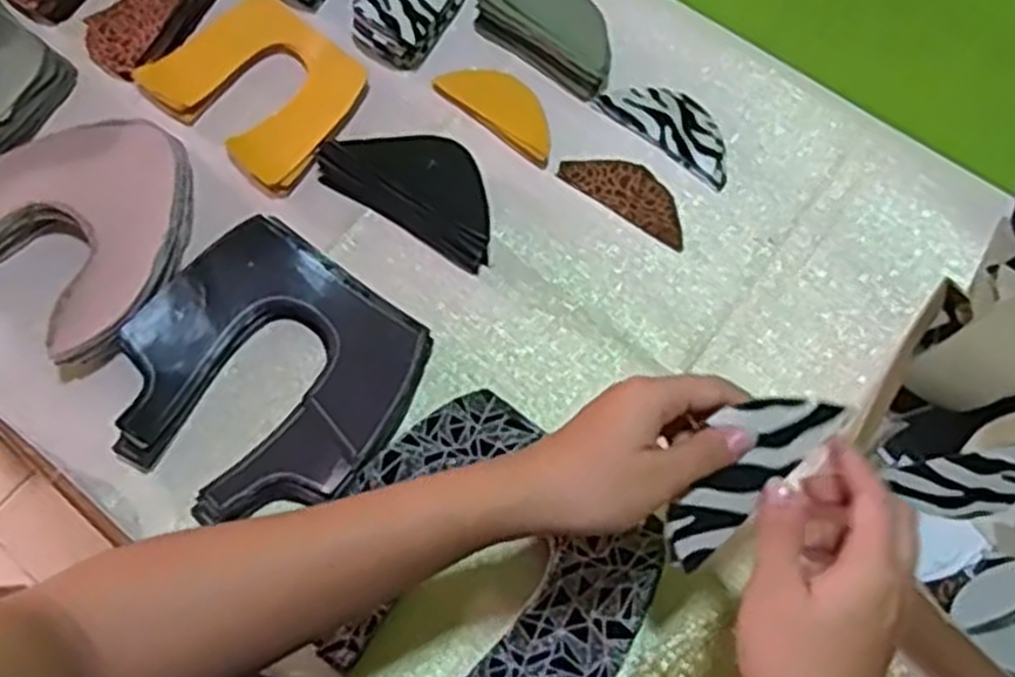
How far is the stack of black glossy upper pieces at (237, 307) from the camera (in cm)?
61.0
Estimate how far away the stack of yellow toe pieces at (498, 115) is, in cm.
70.4
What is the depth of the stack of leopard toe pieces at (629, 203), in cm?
68.3
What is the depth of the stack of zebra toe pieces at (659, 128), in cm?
70.3
